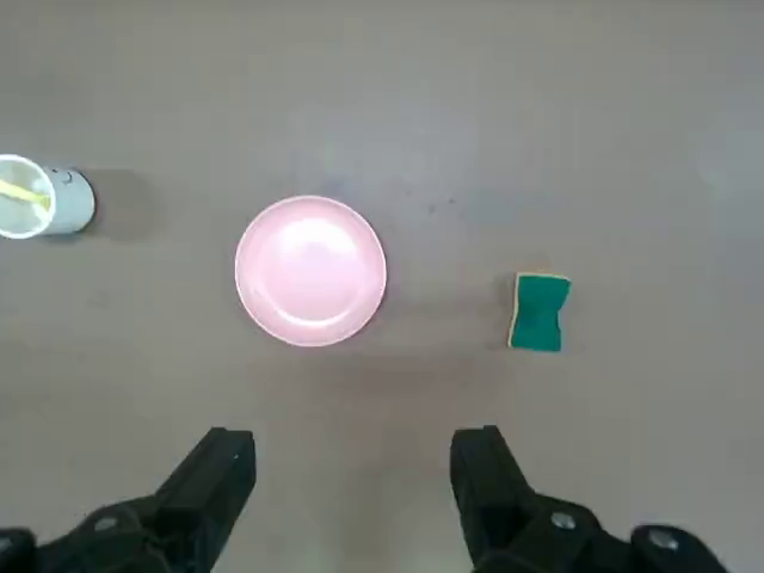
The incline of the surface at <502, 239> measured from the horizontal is 0°.
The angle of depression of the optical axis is 83°.
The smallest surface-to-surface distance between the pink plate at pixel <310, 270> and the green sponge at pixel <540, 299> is 17 cm.
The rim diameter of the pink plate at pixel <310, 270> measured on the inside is 19 cm.
